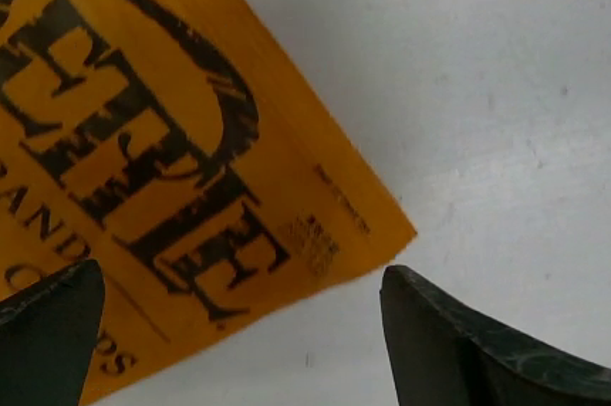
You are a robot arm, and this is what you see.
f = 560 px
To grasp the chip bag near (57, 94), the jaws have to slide left.
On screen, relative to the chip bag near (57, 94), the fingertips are lower.
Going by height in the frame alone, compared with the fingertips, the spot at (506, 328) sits lower.
